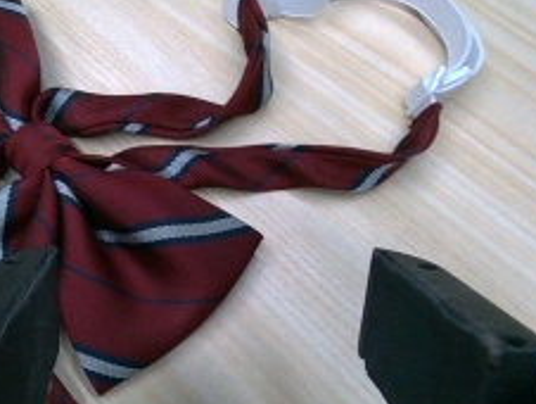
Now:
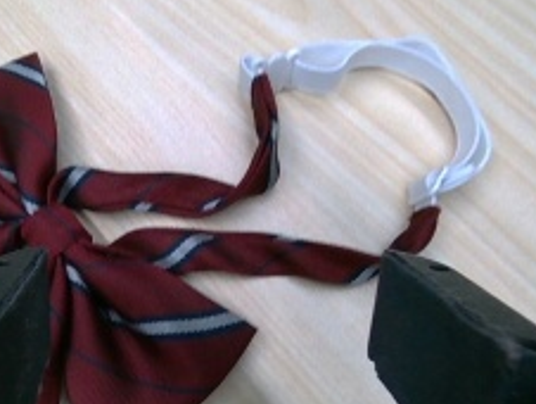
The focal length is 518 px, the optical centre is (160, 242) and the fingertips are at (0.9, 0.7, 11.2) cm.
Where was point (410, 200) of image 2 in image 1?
[407, 111]
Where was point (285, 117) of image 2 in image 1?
[273, 42]
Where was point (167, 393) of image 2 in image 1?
[171, 306]
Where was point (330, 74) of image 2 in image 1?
out of view
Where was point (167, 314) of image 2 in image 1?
[166, 220]
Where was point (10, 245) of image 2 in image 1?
out of view
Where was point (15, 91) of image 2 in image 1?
out of view
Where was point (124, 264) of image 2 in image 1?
[117, 172]
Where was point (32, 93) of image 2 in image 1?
[12, 22]
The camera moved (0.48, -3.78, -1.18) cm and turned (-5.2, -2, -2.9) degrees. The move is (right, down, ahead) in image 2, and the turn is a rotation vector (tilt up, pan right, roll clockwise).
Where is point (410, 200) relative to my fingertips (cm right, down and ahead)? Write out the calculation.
In image 1: (407, 111)
Lens distortion: small
Without the rotation = (407, 111) rotated by (5.2, 2, 2.9) degrees = (445, 71)
Shift in y = 71 - 200 = -129 px
Pixels from centre = 71 - 242 = -171 px
Depth = (focal length * move down - pixels from centre * move ahead) / shift = (518 * (-3.78) - (-171) * (-1.18)) / (-129) = (-1958.04 - 201.78) / (-129) = -2159.82 / (-129) = 16.7 cm
Right of the camera = (x - centre x) * depth / focal length = (410 - 160) * 16.7 / 518 = 8.1 cm
Down from the camera = (y - centre y) * depth / focal length = (200 - 242) * 16.7 / 518 = -1.4 cm
Offset = (right, down, depth) - fingertips = (8.1, -1.4, 16.7) - (0.9, 0.7, 11.2) = (7.2, -2.1, 5.5) cm
Between the fingers? no
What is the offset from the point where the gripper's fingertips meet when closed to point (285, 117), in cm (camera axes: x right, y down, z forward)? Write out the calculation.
In image 1: (273, 42)
Lens distortion: small
Without the rotation = (273, 42) rotated by (5.2, 2, 2.9) degrees = (309, -9)
Shift in y = -9 - 117 = -126 px
Pixels from centre = -9 - 242 = -251 px
Depth = (focal length * move down - pixels from centre * move ahead) / shift = (518 * (-3.78) - (-251) * (-1.18)) / (-126) = (-1958.04 - 296.18) / (-126) = -2254.22 / (-126) = 17.9 cm
Right of the camera = (x - centre x) * depth / focal length = (285 - 160) * 17.9 / 518 = 4.3 cm
Down from the camera = (y - centre y) * depth / focal length = (117 - 242) * 17.9 / 518 = -4.3 cm
Offset = (right, down, depth) - fingertips = (4.3, -4.3, 17.9) - (0.9, 0.7, 11.2) = (3.4, -5.0, 6.7) cm
Between the fingers? no
